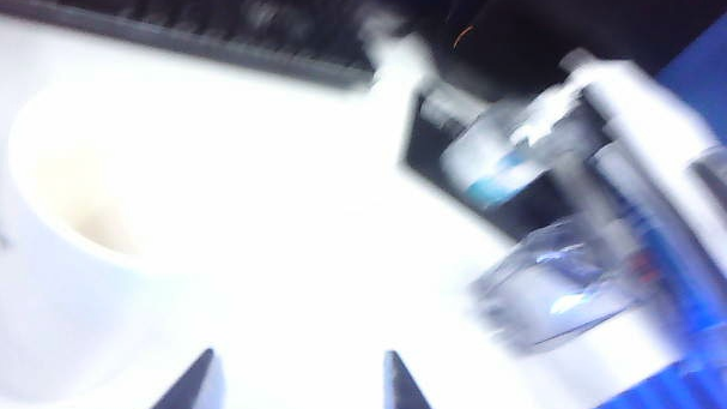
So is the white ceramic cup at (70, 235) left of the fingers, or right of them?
Left, no doubt.
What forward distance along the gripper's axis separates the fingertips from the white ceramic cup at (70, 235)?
Around 6.2 centimetres to go.
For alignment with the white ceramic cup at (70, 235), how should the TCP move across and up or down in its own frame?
It's 7.5 centimetres to the left and 2.4 centimetres down.
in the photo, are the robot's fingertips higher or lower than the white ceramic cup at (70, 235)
In the photo, the robot's fingertips appear lower than the white ceramic cup at (70, 235).
